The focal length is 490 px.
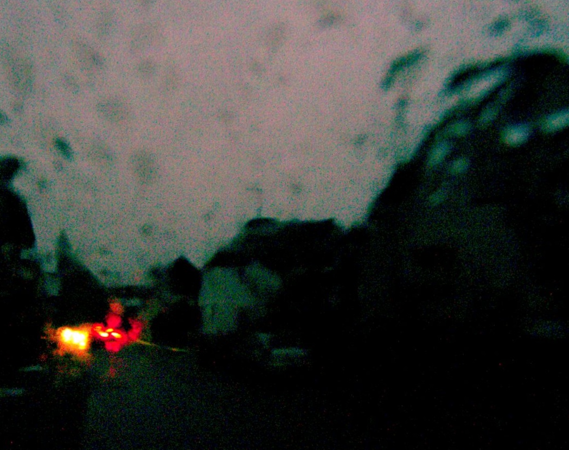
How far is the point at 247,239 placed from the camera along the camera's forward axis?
3448cm

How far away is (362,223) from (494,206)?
3690 mm

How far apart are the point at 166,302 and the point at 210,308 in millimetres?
28339

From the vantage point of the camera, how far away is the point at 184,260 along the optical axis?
199 feet

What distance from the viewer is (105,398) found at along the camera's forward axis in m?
11.4

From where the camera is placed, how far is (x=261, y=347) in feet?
42.9

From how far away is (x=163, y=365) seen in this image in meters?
21.7

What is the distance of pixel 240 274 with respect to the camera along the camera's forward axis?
3234 cm

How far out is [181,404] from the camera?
10269 mm

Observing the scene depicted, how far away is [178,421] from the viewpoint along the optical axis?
27.3 feet

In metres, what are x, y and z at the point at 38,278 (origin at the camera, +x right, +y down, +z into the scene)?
(-23.86, 4.61, 44.21)

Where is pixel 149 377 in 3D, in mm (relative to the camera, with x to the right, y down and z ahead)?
(-4842, 5231, 16268)

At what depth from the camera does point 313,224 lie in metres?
35.5

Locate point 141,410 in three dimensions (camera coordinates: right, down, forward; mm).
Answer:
(-3072, 3828, 9596)
